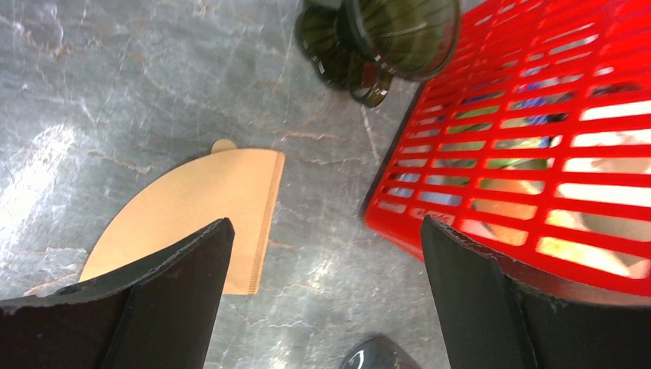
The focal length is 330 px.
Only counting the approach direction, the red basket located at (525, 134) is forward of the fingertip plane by 2.8 inches.
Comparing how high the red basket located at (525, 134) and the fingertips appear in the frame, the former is higher.
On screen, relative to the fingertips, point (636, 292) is lower.
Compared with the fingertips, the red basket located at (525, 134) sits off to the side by 4.8 inches to the right.
